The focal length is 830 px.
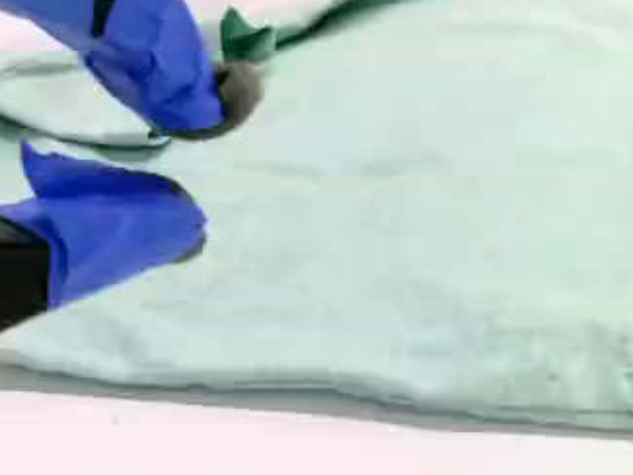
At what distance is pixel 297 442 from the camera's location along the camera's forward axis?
0.144 metres

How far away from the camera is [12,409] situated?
0.163 metres

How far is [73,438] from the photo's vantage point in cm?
15.4

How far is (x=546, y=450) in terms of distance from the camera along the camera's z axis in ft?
0.439

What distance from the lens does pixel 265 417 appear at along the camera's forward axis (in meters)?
0.150
